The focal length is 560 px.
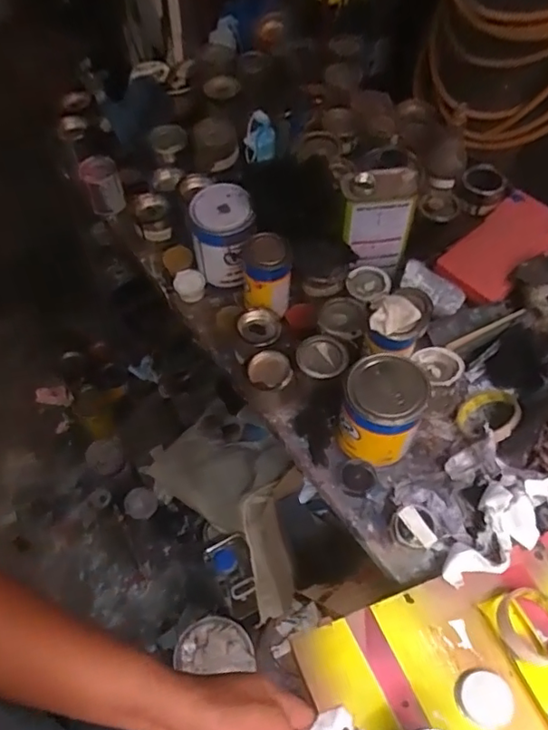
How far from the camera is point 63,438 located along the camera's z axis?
62.99 inches

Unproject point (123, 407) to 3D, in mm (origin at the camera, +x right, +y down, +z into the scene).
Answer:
(-436, 129, 1591)

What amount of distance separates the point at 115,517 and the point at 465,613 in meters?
0.990

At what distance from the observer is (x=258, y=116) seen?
94.1 cm

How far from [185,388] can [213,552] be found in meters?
0.511

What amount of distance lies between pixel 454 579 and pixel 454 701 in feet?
0.440

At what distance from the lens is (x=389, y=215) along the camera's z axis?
832mm

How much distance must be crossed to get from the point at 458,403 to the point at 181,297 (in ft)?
1.532

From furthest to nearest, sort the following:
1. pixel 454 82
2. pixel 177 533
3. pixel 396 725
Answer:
pixel 177 533, pixel 454 82, pixel 396 725

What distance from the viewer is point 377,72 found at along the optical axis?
1464 millimetres

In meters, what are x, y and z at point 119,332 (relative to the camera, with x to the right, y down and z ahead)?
(-0.552, -0.102, 1.991)

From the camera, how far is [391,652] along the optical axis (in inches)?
24.04

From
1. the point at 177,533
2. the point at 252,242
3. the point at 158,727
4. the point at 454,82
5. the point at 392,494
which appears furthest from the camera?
the point at 177,533

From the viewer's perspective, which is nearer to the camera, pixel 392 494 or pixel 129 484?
pixel 392 494

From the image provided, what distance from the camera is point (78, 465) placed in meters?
1.520

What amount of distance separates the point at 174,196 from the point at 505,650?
0.827 m

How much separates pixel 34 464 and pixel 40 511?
0.511 feet

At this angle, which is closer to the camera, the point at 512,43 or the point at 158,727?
the point at 158,727

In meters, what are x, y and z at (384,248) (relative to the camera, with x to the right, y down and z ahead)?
(0.166, -0.170, 0.886)

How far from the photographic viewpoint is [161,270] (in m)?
0.980

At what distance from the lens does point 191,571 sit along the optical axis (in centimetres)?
137.5

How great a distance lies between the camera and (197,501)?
130.9cm

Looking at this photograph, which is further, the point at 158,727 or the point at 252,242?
the point at 252,242
